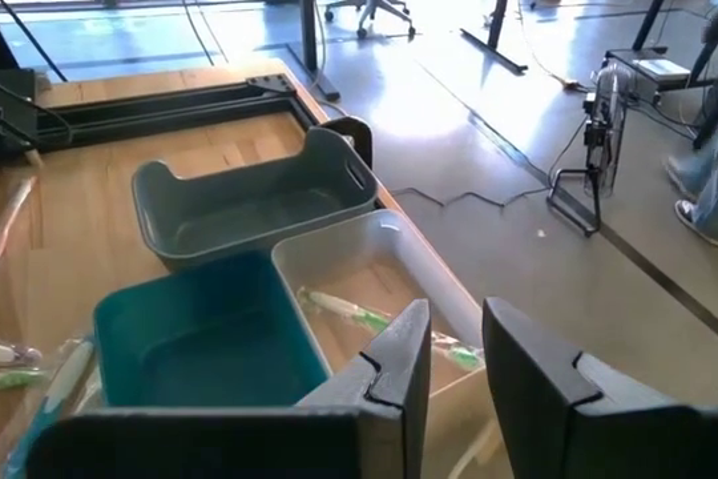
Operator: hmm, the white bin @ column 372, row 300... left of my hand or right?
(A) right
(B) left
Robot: B
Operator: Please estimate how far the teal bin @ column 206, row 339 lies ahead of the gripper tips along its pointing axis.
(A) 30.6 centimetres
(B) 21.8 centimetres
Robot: B
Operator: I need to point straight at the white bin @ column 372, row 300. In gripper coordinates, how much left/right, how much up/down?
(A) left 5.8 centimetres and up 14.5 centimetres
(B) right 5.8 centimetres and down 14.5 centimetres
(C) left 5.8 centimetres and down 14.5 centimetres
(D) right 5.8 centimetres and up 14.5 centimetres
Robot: C
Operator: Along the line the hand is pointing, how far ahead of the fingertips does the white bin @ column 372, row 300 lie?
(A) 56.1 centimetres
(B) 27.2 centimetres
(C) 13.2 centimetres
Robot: B
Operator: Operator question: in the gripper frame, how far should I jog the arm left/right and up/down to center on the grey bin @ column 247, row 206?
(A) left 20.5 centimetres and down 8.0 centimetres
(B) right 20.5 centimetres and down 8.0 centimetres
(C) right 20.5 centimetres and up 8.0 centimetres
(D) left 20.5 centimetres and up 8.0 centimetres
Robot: A
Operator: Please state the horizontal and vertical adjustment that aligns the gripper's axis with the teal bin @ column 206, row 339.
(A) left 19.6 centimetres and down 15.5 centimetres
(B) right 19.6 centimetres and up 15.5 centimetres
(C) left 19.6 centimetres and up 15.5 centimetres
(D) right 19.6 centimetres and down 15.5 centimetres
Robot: A
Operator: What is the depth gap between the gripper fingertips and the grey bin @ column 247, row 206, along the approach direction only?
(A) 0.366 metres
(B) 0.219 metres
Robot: A
